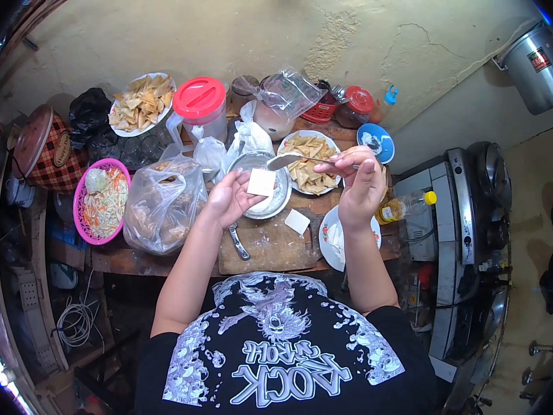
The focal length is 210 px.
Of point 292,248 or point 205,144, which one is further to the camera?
point 292,248

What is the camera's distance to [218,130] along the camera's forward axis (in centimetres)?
55.4

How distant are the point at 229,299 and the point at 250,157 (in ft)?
1.196

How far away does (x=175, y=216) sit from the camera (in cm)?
44.5

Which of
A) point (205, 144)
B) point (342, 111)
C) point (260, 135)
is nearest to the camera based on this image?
point (205, 144)

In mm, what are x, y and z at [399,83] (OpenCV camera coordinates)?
(429, -435, 557)

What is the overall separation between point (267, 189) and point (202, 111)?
25.1cm

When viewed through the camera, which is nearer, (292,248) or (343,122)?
(292,248)

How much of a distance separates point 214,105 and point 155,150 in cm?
26.8

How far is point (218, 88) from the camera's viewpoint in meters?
0.432

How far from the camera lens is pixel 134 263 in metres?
0.540

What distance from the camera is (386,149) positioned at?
2.226 ft

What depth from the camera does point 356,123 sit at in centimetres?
67.5

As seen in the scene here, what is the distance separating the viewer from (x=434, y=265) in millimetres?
1296

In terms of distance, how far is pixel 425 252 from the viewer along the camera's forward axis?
4.424 ft

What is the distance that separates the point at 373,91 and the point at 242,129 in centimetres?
50.9

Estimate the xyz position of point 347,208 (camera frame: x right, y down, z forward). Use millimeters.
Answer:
(89, 1, 259)

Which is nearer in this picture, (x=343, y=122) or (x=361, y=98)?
(x=361, y=98)

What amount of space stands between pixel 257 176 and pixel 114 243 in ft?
1.738

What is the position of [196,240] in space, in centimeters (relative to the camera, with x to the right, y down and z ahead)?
(-13.7, 5.7, 34.3)

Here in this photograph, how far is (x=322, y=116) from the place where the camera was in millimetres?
663

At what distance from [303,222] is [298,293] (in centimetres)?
28.9

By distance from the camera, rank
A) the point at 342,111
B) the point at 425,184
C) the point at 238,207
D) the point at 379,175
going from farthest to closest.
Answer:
the point at 425,184, the point at 342,111, the point at 238,207, the point at 379,175
